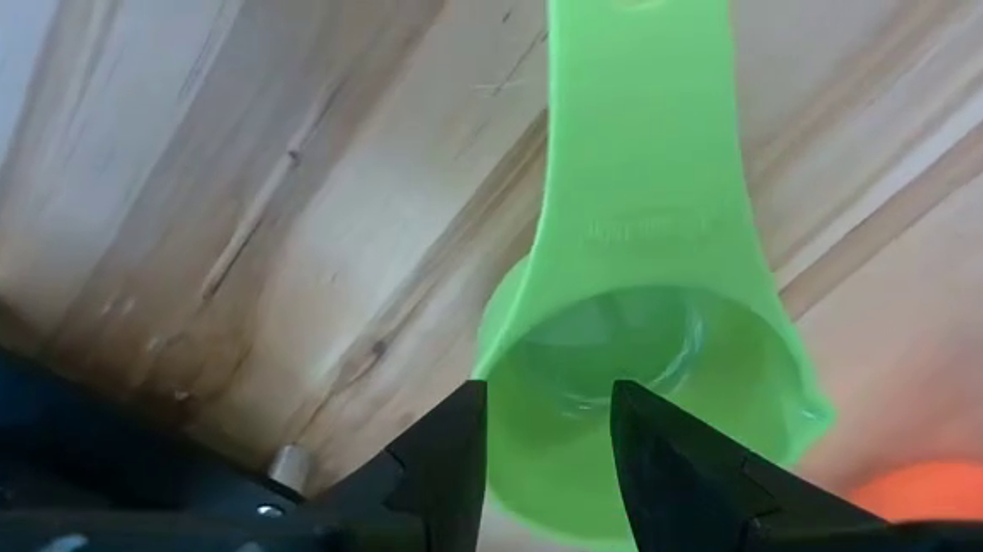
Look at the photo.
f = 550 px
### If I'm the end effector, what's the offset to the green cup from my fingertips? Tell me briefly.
Head 0.020 m right, 0.027 m up and 0.005 m forward.

